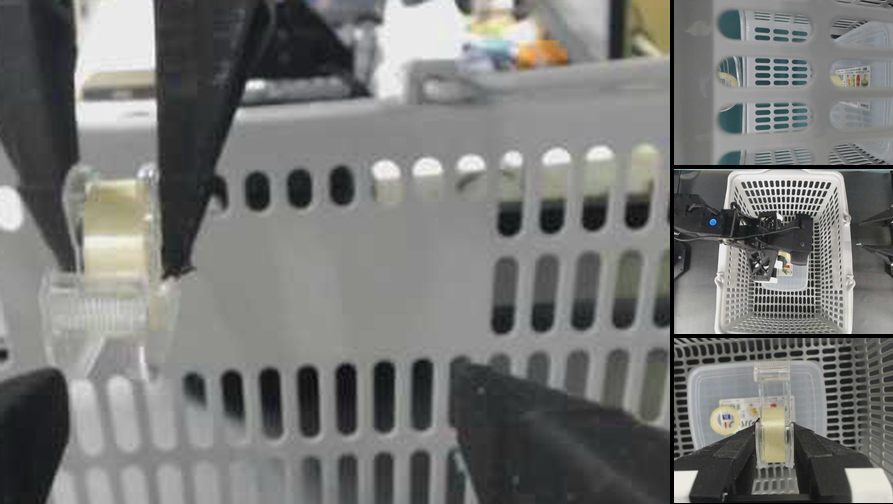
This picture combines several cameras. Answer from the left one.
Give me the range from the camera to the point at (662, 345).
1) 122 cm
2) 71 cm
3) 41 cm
3
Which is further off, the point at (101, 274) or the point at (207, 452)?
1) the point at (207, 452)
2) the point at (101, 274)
1
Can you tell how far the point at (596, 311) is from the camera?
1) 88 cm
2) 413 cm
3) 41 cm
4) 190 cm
3
